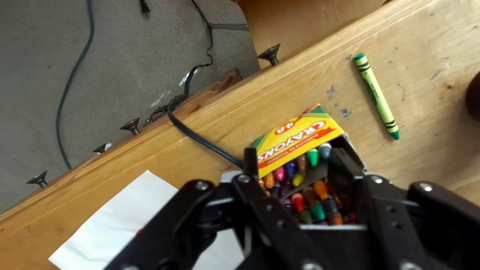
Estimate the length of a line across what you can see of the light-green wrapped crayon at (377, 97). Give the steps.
Actual size ≈ 8.9 cm
Endpoints: (357, 54), (398, 139)
Size in the image = √((398 − 357)² + (139 − 54)²) = 94 px
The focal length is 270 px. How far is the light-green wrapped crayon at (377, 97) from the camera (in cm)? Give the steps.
Depth = focal length × actual size ÷ size in the image = 270 × 8.9 ÷ 94 = 25.6 cm
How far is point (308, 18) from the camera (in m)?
0.564
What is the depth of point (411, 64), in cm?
24.2
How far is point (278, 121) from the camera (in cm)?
26.5
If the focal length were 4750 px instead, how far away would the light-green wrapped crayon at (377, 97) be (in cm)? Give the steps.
Depth = focal length × actual size ÷ size in the image = 4750 × 8.9 ÷ 94 = 449.7 cm
